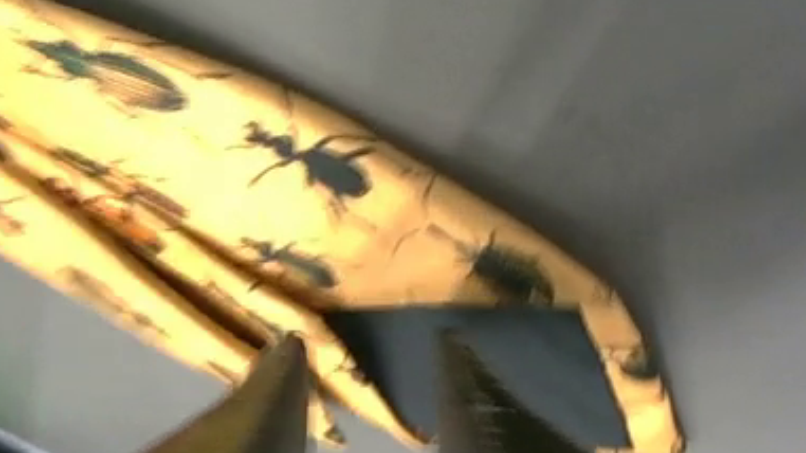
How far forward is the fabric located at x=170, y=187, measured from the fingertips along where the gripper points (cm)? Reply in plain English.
Ignoring sideways offset, the fabric located at x=170, y=187 is ahead of the fingertips along the tool axis by 2.3 cm.
